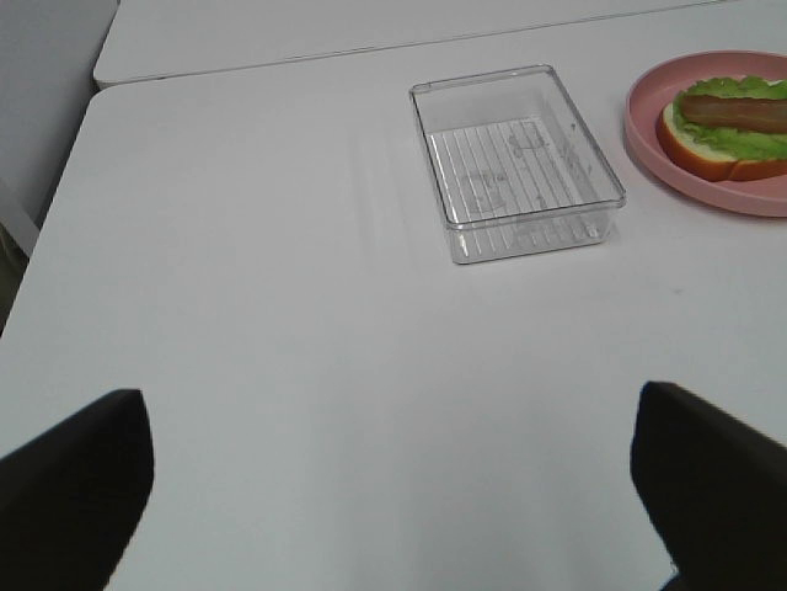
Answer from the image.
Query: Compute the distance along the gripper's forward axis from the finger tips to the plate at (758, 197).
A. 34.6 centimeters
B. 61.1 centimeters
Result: A.
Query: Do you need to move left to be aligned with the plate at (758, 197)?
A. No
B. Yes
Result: A.
